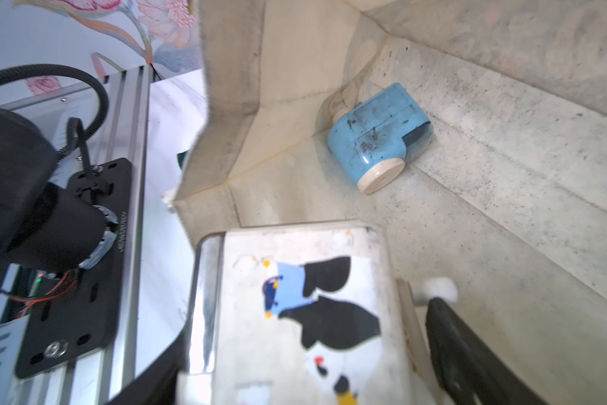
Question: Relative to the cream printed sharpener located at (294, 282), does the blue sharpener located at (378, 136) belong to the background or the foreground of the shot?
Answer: The background.

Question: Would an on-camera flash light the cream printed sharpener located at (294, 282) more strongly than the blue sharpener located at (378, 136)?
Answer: Yes.

